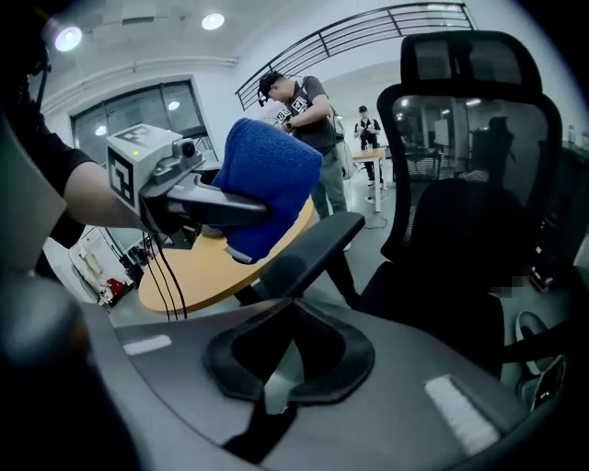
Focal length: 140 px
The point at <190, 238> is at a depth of 159 millimetres.
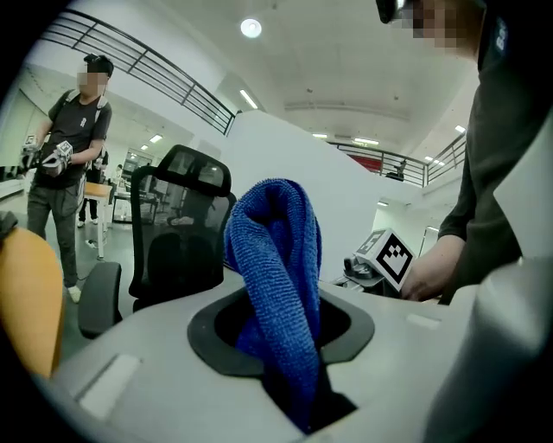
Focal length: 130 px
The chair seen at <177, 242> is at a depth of 492 millimetres.
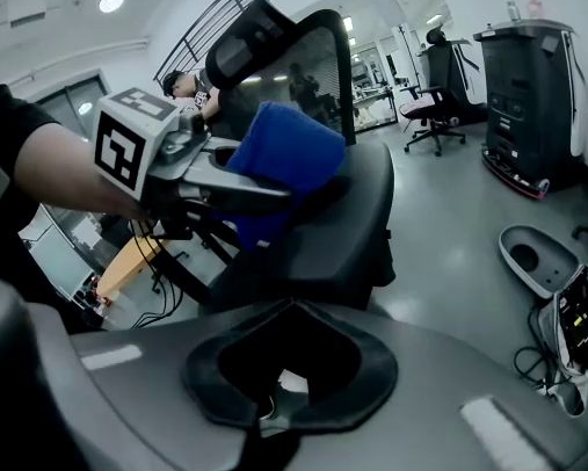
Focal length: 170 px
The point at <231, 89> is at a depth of 481 millimetres.
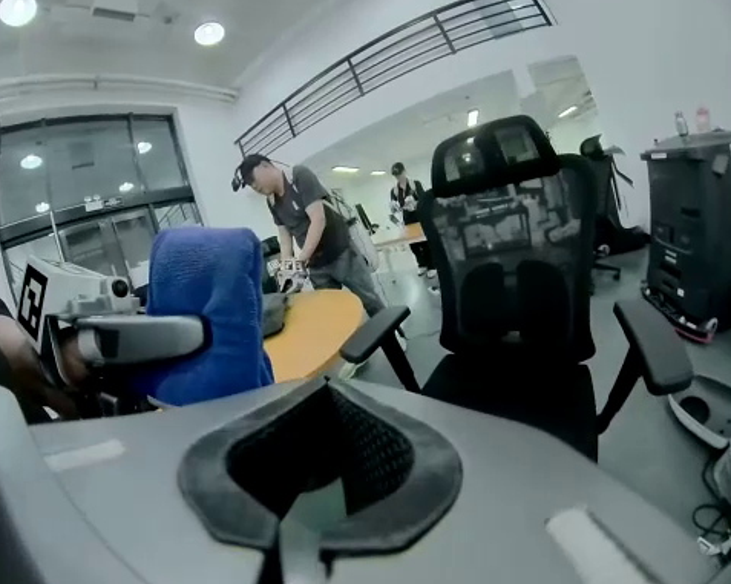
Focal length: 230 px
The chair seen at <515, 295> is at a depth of 617 millimetres.
